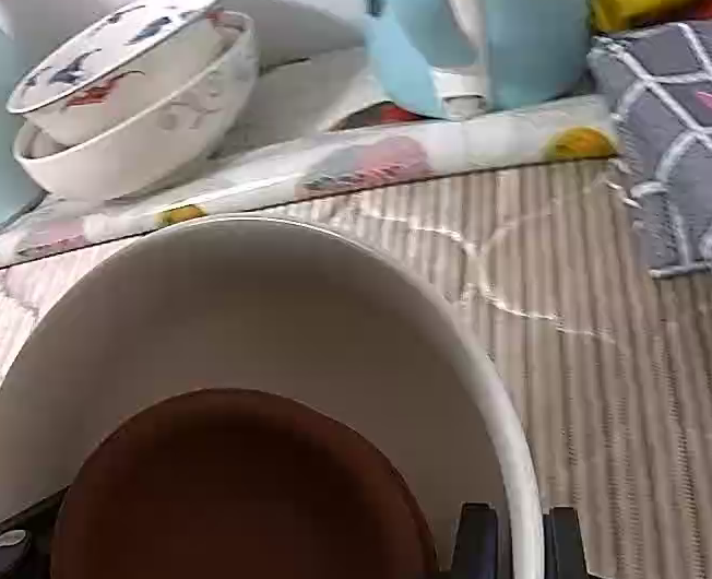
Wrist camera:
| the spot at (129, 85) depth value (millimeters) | 399 |
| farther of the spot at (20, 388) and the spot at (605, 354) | spot at (605, 354) |
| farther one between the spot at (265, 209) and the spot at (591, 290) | spot at (265, 209) |
